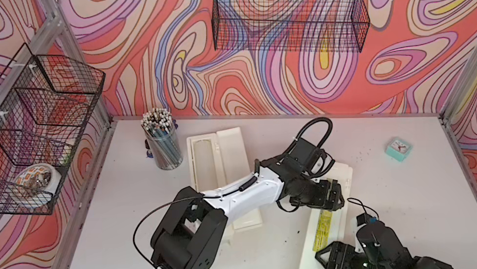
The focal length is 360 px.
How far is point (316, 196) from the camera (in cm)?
84.1
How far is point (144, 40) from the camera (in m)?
1.04
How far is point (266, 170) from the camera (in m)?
0.70
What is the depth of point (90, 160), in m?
1.16
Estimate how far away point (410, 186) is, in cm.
106.1
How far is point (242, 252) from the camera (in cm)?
91.7
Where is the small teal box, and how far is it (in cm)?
(398, 149), 111.2 cm
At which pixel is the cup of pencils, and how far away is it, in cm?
(159, 126), 95.5 cm
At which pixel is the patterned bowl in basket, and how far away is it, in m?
(37, 182), 0.719 m
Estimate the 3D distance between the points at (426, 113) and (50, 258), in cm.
126.2
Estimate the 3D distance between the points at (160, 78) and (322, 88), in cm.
53.0
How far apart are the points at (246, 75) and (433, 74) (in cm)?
60.0
